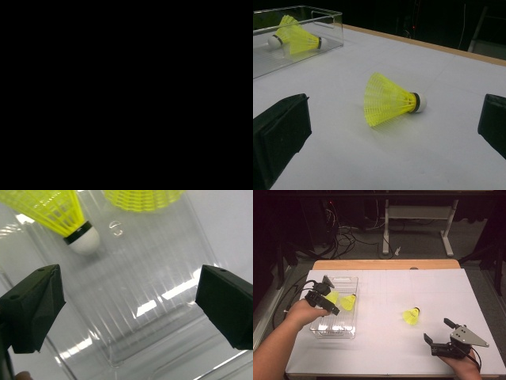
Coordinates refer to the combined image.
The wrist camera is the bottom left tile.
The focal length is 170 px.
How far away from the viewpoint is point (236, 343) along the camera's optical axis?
7.8 cm

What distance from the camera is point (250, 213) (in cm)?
18.0

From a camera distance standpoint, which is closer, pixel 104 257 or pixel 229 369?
pixel 104 257

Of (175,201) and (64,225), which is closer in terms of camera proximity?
(64,225)

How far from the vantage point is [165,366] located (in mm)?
195

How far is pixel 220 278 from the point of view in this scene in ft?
0.284

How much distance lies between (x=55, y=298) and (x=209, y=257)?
160mm

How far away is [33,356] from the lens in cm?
17.5

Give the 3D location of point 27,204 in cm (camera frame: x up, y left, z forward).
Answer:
(5.4, 6.7, 11.3)

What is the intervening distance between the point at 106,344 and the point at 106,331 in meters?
0.014

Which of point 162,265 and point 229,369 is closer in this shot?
point 162,265

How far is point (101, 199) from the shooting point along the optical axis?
0.524 feet

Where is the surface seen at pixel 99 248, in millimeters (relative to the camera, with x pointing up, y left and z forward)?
(36, 26, 166)

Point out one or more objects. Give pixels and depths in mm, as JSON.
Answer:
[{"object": "box floor", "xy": [145, 320], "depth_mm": 183}, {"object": "white-corked shuttlecock", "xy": [53, 209], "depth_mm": 121}]

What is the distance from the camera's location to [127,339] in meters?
0.184

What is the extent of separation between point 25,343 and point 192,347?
7.01 inches

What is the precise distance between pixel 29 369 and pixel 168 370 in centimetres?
15.1

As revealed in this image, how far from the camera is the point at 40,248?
159 millimetres
